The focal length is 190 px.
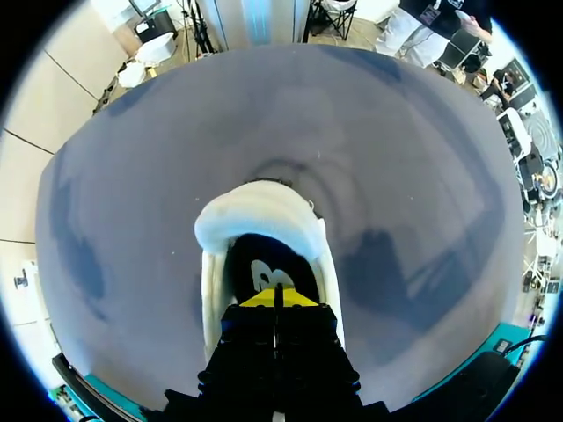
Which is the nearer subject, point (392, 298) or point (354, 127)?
point (392, 298)

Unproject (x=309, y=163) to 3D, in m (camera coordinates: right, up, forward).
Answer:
(0.029, 0.052, 0.181)

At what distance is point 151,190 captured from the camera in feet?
0.591

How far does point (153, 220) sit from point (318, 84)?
0.262m

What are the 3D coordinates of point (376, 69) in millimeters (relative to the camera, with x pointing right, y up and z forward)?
(159, 240, 202)

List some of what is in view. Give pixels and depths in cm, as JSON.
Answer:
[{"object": "dark insole", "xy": [261, 271], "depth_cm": 10.8}]

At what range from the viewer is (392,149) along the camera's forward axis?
0.183 m

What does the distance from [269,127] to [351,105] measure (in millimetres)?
109

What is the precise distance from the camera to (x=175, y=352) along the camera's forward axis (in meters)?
0.157

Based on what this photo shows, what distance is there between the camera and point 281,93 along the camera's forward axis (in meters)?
0.193

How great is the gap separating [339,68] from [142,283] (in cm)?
39.2

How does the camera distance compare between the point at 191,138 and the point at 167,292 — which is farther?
the point at 191,138

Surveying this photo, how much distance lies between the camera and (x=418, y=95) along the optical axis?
197 mm

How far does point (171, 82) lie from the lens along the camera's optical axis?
201mm

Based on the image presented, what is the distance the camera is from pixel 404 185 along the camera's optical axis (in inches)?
7.01

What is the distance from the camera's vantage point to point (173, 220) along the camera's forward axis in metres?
0.176

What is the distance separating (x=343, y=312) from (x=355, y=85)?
0.283 m
